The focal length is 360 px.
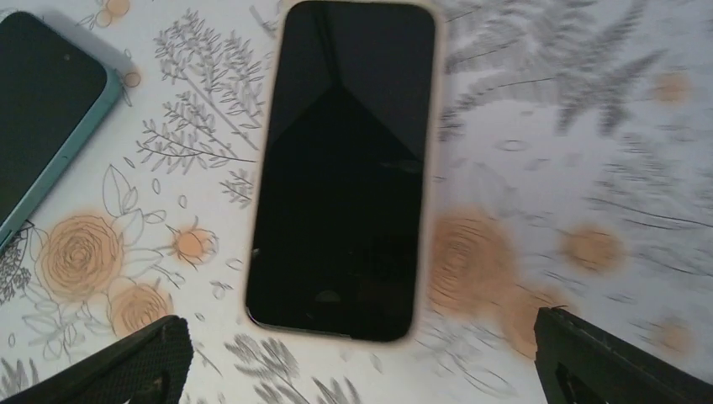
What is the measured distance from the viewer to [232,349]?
0.509ft

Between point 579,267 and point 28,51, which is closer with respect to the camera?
point 579,267

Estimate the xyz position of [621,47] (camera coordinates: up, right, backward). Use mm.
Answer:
(72, 120, -162)

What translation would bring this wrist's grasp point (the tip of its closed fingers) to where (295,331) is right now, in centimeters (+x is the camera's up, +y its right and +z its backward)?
(-1.7, -2.7, -5.0)

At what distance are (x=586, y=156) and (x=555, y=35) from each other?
58 millimetres

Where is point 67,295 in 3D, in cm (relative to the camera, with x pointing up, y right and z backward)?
(-4.2, -13.3, -16.4)

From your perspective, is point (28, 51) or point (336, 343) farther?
point (28, 51)

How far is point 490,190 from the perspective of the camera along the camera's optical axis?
15.7 centimetres

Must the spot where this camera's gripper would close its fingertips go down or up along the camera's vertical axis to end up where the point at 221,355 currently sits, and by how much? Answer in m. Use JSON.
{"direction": "down", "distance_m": 0.031}

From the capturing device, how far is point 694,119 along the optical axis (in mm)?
155

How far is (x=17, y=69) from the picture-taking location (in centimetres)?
17.4

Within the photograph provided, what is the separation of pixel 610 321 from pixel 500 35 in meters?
0.133

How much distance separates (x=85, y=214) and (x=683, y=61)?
28.3 cm

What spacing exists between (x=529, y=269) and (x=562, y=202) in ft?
0.107

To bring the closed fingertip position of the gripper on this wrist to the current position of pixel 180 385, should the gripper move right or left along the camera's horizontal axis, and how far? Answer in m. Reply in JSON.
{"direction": "left", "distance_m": 0.048}

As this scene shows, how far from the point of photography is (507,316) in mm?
149

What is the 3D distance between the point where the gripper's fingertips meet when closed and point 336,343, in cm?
6.3

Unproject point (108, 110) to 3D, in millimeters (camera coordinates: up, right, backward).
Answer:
(47, -123, -176)

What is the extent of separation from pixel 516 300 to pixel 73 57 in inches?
9.10

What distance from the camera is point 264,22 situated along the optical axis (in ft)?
0.582

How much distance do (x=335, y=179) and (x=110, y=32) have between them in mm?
145

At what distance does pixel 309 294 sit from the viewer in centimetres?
14.5

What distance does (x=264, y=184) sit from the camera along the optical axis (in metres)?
0.154

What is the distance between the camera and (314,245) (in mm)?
148
